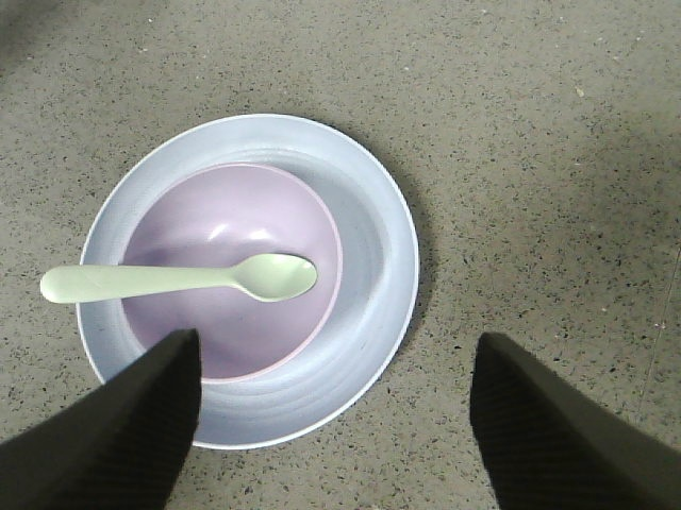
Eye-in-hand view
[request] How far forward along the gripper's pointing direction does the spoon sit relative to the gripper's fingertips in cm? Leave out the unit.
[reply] 20.4
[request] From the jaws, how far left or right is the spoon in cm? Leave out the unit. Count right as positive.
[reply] -4.2
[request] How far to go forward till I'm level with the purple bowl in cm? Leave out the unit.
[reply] 23.6
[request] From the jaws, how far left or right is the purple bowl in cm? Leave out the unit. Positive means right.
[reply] -6.8
